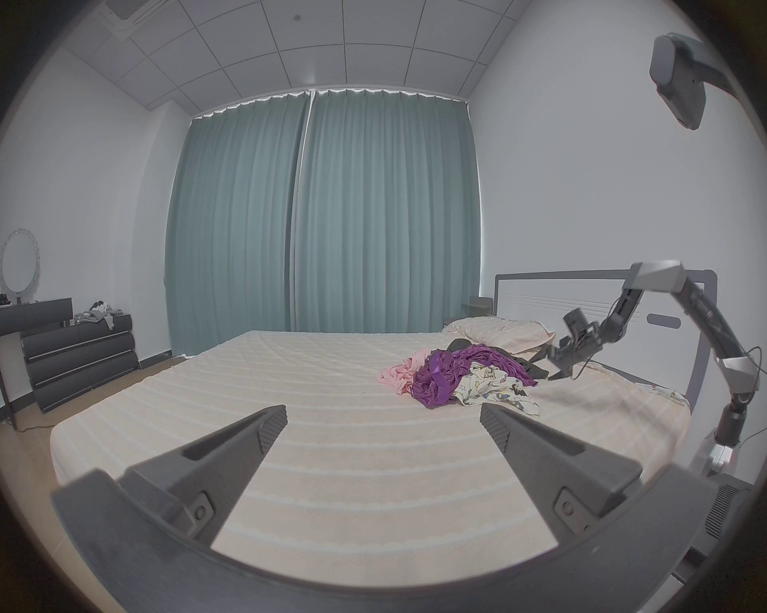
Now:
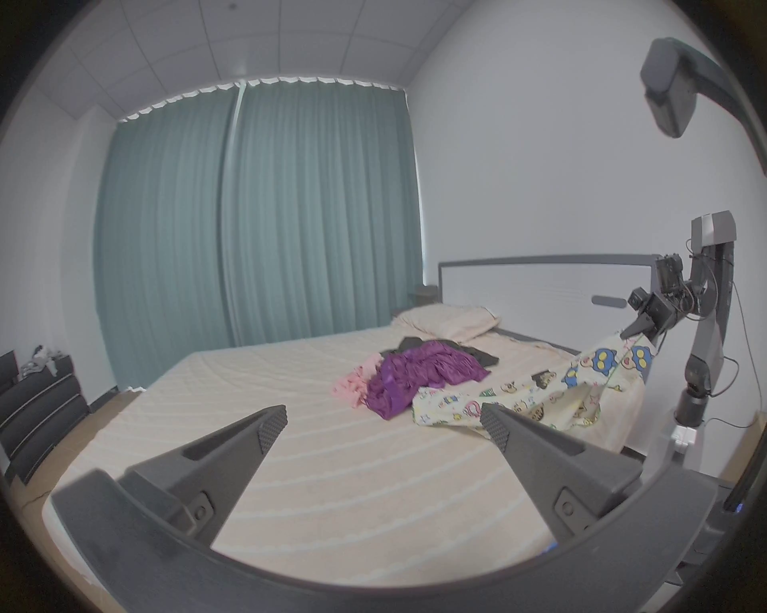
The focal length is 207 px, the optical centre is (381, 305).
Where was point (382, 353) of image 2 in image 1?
[432, 351]
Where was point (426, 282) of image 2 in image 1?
[482, 294]
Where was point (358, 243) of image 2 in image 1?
[418, 249]
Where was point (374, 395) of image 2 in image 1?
[419, 385]
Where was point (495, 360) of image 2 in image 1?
[544, 374]
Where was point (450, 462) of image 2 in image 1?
[485, 455]
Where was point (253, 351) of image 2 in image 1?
[308, 336]
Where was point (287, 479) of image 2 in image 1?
[324, 443]
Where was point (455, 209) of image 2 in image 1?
[516, 221]
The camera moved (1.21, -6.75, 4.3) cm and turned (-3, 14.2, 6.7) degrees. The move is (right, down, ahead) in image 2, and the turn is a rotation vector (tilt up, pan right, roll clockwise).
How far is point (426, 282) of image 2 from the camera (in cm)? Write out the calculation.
In image 1: (482, 294)
Lens distortion: small
Corrected for the turn = (482, 294) rotated by (3, -14.2, -6.7) degrees = (422, 276)
Disparity in y = 276 − 282 = -6 px, too small to triangulate
Estimated depth ≈ 197.8 cm
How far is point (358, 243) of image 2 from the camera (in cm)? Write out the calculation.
In image 1: (418, 249)
Lens distortion: small
Corrected for the turn = (418, 249) rotated by (3, -14.2, -6.7) degrees = (359, 237)
Disparity in y = 237 − 243 = -6 px, too small to triangulate
Estimated depth ≈ 176.9 cm
